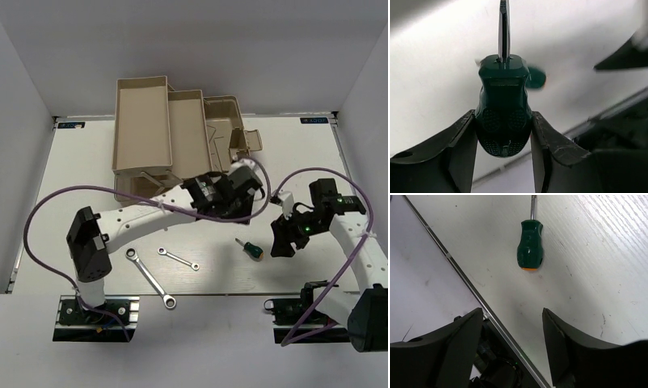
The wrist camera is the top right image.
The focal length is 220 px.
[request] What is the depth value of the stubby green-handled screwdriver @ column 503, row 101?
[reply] From the viewpoint of this photo, the stubby green-handled screwdriver @ column 503, row 101 is 119 millimetres away.
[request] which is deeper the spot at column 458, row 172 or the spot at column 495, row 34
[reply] Looking at the spot at column 458, row 172 and the spot at column 495, row 34, the one further back is the spot at column 495, row 34.
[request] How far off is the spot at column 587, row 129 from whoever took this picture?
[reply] In camera coordinates, the spot at column 587, row 129 has a depth of 378 millimetres.
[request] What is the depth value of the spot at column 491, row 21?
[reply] Relative to the camera, the spot at column 491, row 21 sits at a depth of 286 millimetres.
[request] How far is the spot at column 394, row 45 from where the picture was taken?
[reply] The distance from the camera to the spot at column 394, row 45 comes out to 262 millimetres.
